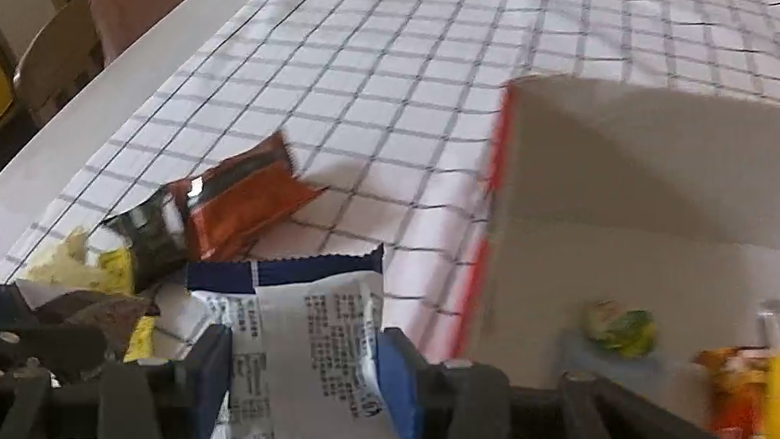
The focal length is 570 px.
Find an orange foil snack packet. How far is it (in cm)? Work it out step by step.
Pixel: (227, 205)
Edge pixels: (186, 228), (295, 175)
Span in pixels = sqrt((295 - 186)^2 + (228 - 175)^2) = 121 px
Actual span ≈ 8.3 cm
Depth = focal length * actual span / span in pixels = 570 * 8.3 / 121 = 39.1 cm
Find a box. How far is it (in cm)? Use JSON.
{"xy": [692, 208], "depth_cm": 30.0}
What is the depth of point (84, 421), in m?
0.084
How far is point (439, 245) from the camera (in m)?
0.360
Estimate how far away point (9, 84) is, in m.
1.894
